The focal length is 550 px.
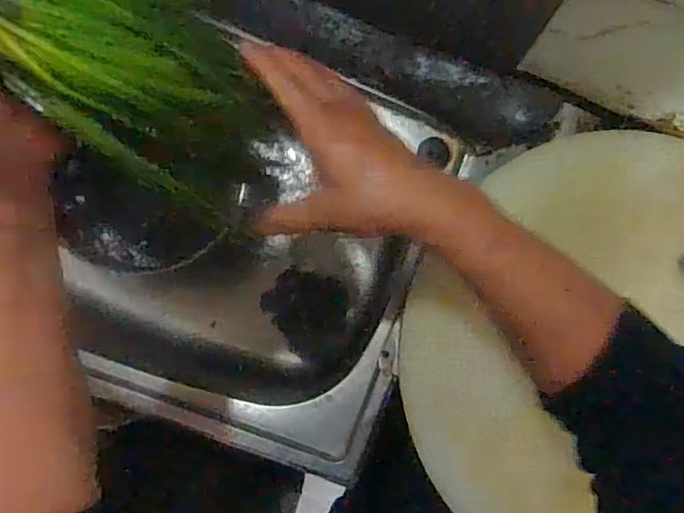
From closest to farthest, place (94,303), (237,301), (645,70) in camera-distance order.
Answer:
(645,70) < (94,303) < (237,301)

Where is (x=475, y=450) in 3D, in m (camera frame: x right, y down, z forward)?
(0.128, 0.184, 0.511)

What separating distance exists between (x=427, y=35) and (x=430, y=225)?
330mm

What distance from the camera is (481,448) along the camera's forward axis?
50.9 cm

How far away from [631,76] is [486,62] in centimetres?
15.2

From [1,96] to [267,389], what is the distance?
620mm

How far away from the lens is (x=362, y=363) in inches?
25.04

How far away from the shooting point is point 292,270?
0.815 metres

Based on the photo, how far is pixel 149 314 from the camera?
0.766m

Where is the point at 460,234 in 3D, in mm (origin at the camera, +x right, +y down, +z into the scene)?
(80, -14, 366)

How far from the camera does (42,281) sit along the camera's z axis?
0.296 metres

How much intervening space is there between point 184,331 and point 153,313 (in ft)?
0.150

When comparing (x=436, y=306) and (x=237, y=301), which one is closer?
(x=436, y=306)

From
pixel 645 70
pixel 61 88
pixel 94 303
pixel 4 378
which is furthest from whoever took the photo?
pixel 94 303

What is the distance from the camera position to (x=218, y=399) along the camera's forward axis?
0.653 m

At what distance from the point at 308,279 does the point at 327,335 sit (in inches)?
3.38

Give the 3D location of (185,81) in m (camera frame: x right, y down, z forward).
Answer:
(-0.075, -0.086, 0.291)

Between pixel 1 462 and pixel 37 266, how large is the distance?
94mm

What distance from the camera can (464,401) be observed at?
1.705ft

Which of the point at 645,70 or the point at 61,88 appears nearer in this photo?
the point at 61,88

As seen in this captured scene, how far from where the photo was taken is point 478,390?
1.685 ft

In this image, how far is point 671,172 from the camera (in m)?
0.519

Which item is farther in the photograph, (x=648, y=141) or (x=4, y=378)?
(x=648, y=141)
